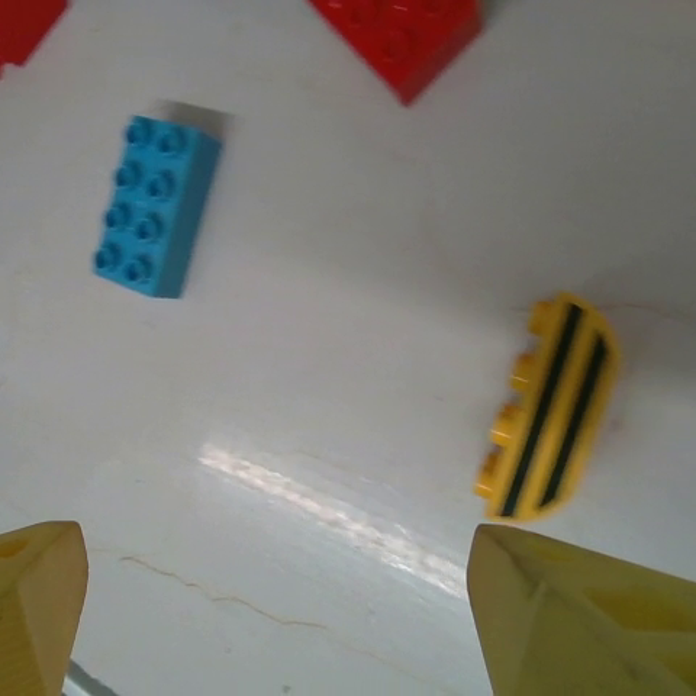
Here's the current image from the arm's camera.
Prompt: To slide the blue lego near x=164, y=174 toward the centre of the photo, which side of it should you push on, left or right?
Response: Left

Prompt: A card covers exactly one half of the image, right or left. Which half must it be if the blue lego near x=164, y=174 is showing?
Response: Right

